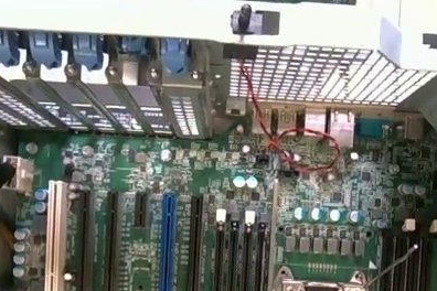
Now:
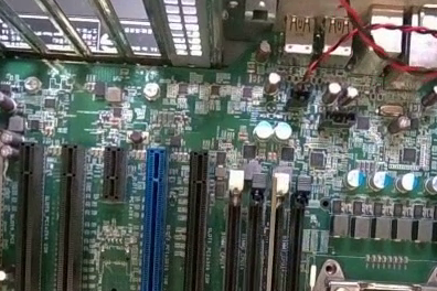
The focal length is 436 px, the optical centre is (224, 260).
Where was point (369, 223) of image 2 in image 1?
[309, 242]
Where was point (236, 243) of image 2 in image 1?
[221, 255]
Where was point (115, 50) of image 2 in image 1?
[141, 128]
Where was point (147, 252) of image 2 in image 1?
[163, 262]
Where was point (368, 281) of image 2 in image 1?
[309, 281]
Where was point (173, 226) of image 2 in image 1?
[180, 244]
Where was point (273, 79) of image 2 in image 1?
[245, 150]
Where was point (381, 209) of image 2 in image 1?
[318, 233]
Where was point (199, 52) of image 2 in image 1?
[196, 132]
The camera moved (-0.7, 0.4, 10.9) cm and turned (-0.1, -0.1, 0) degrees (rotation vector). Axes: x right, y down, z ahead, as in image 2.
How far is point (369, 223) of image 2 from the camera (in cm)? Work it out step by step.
Match in image 1: (309, 242)
Lens distortion: small
Corrected for the turn = (309, 242) rotated by (0.1, 0.1, 0) degrees = (310, 241)
Shift in x = 310 - 369 = -59 px
Pixels from centre = 310 - 224 = 86 px
Depth = (focal length * move right - pixels from centre * move ahead) / shift = (436 * (-0.7) - 86 * 10.9) / (-59) = (-305.2 - 937.4) / (-59) = -1242.6 / (-59) = 21.1 cm
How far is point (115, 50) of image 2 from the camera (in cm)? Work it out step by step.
Match in image 1: (141, 128)
Lens distortion: small
Corrected for the turn = (141, 128) rotated by (0.1, 0.1, 0) degrees = (142, 127)
Shift in y = 127 - 50 = 77 px
Pixels from centre = 127 - 260 = -133 px
Depth = (focal length * move down - pixels from centre * move ahead) / shift = (436 * 0.4 - (-133) * 10.9) / 77 = (174.4 - (-1449.7)) / 77 = 1624.1 / 77 = 21.1 cm
